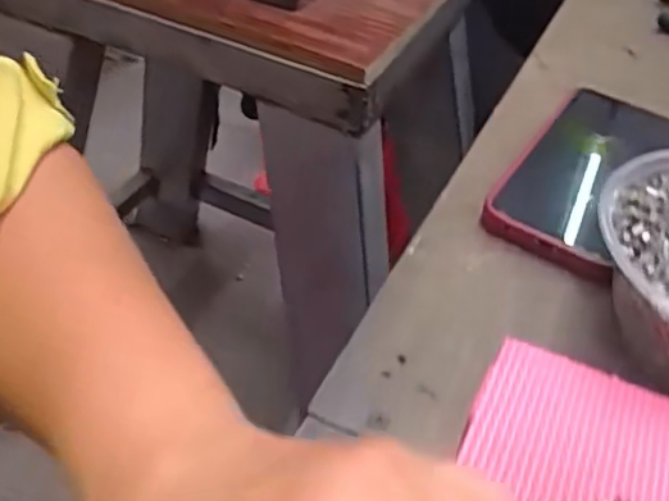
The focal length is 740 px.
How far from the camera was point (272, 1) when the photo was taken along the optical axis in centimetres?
63.6

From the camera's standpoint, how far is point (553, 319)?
357mm

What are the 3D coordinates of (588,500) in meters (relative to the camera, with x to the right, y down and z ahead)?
(0.090, 0.087, 0.264)

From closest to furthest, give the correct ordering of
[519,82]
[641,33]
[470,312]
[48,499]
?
1. [470,312]
2. [48,499]
3. [519,82]
4. [641,33]

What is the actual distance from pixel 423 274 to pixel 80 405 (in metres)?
0.167

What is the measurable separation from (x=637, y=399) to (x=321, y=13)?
44.3 centimetres

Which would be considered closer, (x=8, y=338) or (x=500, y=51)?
(x=8, y=338)

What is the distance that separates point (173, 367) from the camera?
0.258 metres

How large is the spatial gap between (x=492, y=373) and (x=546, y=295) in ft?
0.251

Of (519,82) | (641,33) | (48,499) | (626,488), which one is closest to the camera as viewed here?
(626,488)

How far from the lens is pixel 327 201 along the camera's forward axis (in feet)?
2.225

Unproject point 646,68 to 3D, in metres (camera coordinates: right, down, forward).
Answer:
(0.245, -0.142, 0.553)

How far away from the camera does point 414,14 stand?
0.649 metres

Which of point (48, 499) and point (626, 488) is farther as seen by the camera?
point (48, 499)

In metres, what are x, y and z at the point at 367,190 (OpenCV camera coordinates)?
(0.031, -0.057, 0.686)

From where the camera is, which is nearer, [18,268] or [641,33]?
[18,268]

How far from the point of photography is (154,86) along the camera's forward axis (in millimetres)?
1157

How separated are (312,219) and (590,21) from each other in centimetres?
30.5

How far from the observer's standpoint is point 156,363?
0.847ft

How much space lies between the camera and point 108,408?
24.5cm

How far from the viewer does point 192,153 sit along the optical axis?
121.8 centimetres

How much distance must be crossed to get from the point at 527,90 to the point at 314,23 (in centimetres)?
21.1

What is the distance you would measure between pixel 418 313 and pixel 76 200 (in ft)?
0.516
